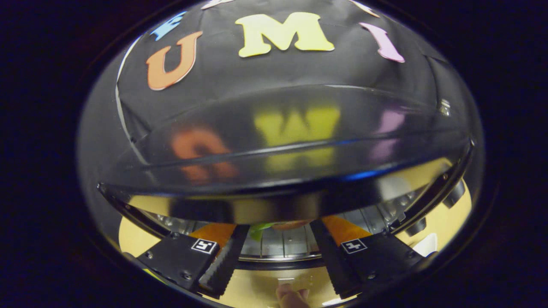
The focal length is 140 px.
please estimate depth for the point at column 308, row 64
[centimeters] Roughly 35.9 centimeters
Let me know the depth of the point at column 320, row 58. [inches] Roughly 13.4 inches
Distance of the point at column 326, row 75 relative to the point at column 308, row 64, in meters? Roughly 0.076 meters
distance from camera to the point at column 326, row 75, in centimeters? Roughly 37.7 centimeters
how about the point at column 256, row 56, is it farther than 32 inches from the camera Nope
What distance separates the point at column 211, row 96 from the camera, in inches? Roughly 15.0 inches
